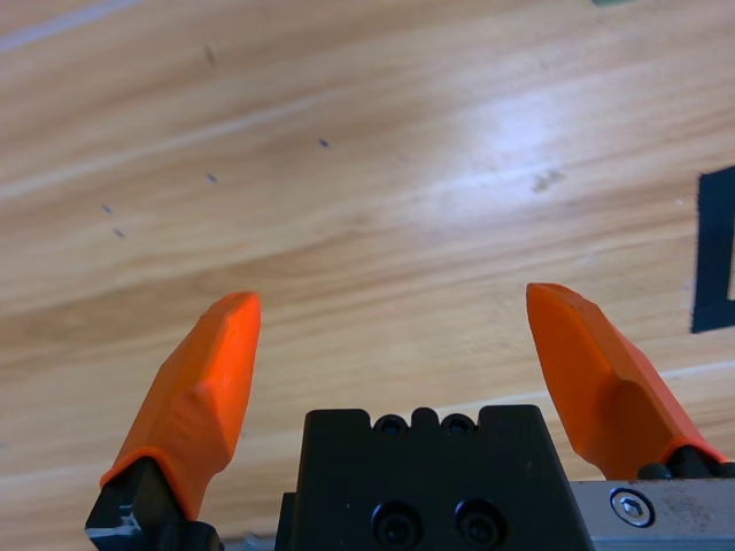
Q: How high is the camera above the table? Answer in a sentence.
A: The camera is at 24.7 cm.
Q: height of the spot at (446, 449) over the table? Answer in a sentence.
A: Its height is 19.3 cm.
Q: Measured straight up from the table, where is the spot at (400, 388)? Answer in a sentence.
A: Its height is 0.0 cm.
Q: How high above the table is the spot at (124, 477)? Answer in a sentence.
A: It's 19.7 cm up.
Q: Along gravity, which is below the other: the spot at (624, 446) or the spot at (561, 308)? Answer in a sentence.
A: The spot at (561, 308) is lower.
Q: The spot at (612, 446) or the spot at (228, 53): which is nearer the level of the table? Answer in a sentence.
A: The spot at (228, 53) is lower.
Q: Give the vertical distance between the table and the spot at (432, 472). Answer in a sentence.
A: It's 19.8 cm up.
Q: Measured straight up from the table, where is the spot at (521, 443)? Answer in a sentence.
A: Its height is 19.1 cm.
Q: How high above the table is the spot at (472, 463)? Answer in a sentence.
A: Its height is 19.6 cm.
